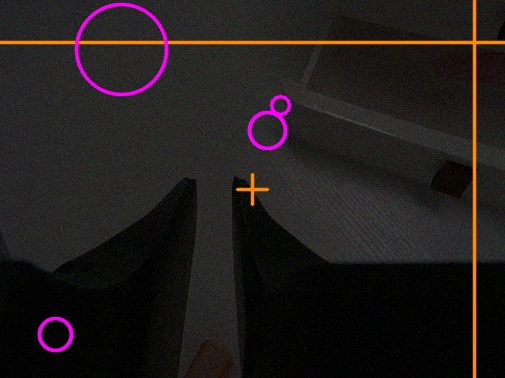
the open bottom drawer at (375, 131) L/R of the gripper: Right.
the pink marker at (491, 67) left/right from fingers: Right: 21.5 cm.
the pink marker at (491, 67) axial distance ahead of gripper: 18.6 cm.
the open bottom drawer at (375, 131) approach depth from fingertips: 10.9 cm.
